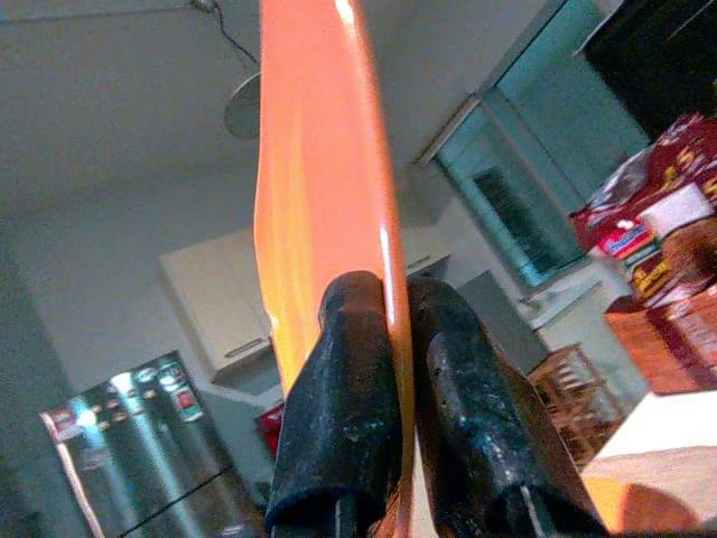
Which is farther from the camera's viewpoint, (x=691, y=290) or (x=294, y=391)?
(x=691, y=290)

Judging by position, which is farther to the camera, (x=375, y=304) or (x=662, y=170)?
(x=662, y=170)

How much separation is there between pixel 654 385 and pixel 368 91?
2.009 feet

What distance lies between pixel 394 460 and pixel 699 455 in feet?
1.592

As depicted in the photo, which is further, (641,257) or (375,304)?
(641,257)

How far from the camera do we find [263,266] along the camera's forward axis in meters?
0.215

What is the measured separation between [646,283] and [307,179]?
0.497 meters

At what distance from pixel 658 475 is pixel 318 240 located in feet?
1.443

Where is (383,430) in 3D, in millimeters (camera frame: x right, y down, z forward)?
(3, 21, 58)

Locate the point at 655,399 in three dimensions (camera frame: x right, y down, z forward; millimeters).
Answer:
(369, 169, 560)

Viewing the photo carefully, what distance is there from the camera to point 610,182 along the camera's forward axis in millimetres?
577

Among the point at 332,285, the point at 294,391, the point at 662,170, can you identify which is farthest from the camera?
the point at 662,170

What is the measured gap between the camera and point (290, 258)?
179mm

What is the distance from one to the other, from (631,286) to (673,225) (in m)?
0.097

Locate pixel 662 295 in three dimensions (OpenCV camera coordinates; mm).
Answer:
(337, 35, 500)

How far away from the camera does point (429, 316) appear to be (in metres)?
0.073

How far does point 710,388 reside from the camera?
1.607 ft

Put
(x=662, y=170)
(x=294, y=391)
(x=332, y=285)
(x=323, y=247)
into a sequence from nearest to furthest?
(x=294, y=391) < (x=332, y=285) < (x=323, y=247) < (x=662, y=170)

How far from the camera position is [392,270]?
78 mm

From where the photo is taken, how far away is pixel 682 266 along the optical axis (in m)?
0.471

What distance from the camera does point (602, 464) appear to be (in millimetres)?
496

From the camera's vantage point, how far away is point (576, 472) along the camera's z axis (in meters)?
0.060

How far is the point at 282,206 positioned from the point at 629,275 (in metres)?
0.488
